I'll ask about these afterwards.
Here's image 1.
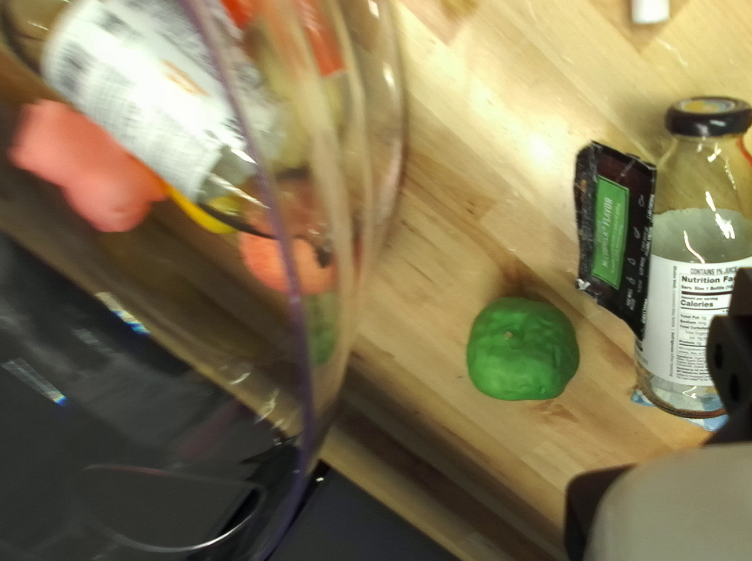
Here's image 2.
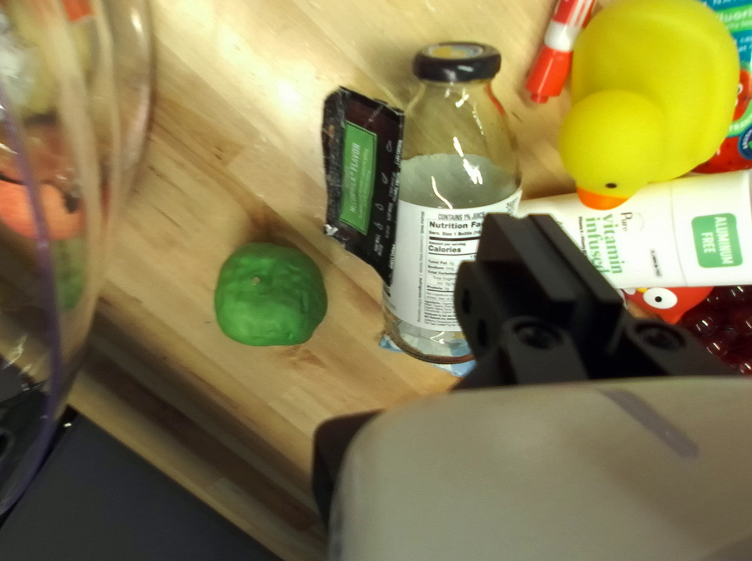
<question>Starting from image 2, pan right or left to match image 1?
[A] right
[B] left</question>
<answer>[B]</answer>
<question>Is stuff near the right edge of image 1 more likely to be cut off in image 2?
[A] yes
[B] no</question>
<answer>[B]</answer>
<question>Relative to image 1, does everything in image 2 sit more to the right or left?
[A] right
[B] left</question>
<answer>[B]</answer>
